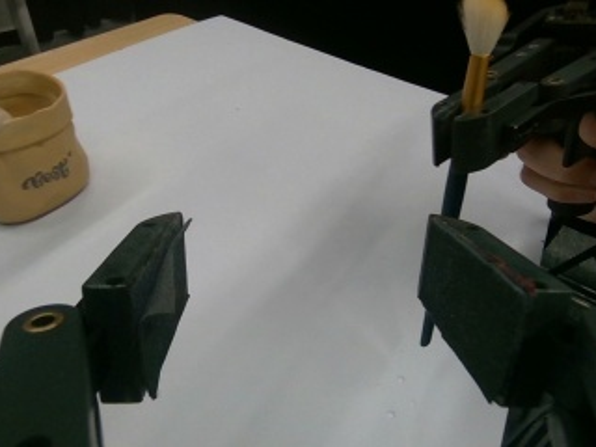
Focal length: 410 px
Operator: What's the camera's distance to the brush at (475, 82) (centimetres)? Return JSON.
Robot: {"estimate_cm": 16.1}
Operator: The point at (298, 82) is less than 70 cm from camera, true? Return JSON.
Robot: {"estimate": true}
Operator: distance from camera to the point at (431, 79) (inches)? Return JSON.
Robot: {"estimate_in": 24.2}
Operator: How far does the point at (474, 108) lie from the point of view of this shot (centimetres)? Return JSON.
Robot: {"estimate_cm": 16.1}
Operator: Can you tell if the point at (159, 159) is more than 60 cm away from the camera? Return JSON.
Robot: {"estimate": false}
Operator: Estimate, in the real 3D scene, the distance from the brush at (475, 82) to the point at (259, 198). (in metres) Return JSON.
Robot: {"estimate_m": 0.200}
